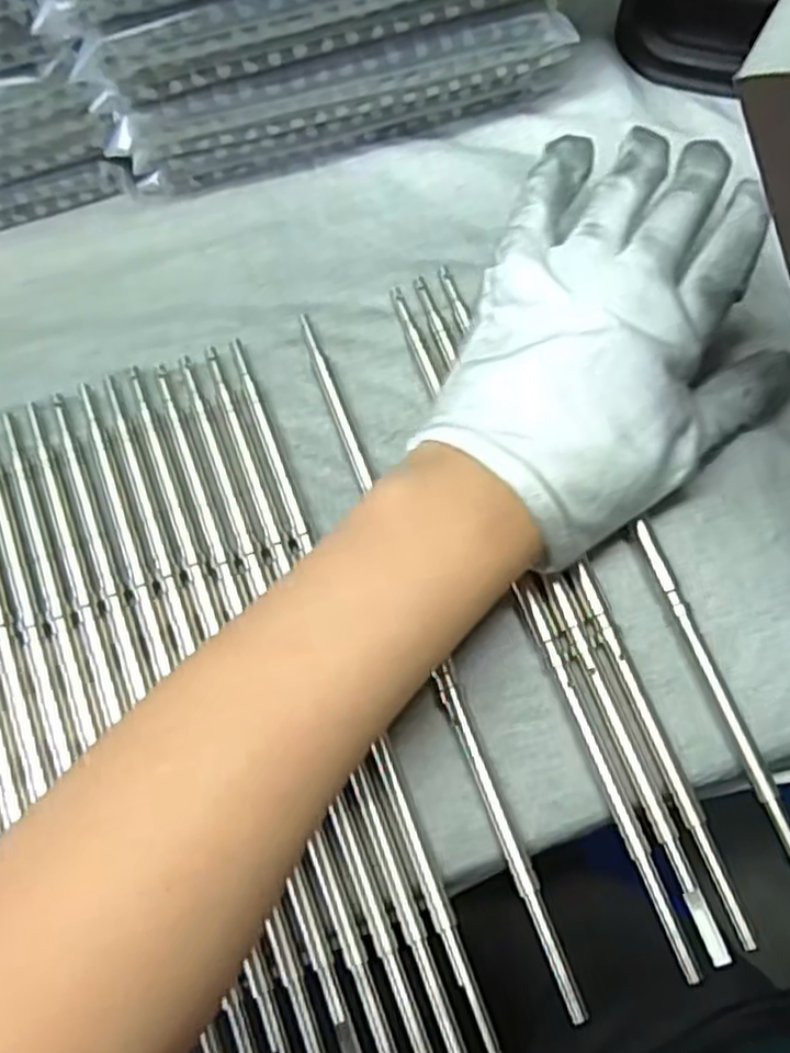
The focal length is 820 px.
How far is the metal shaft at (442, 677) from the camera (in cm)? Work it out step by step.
Opposite edges: (303, 328), (580, 1021)
Physical size ≈ 26.3 cm
Size in pixels = sqrt((580 - 303)^2 + (1021 - 328)^2) = 746 px
Distance from the camera = focal length * physical size / size in pixels = 820 * 26.3 / 746 = 28.9 cm
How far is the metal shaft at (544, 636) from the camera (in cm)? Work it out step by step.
Opposite edges: (400, 294), (693, 983)
Physical size ≈ 26.5 cm
Size in pixels = sqrt((693 - 400)^2 + (983 - 294)^2) = 749 px
Distance from the camera = focal length * physical size / size in pixels = 820 * 26.5 / 749 = 29.0 cm
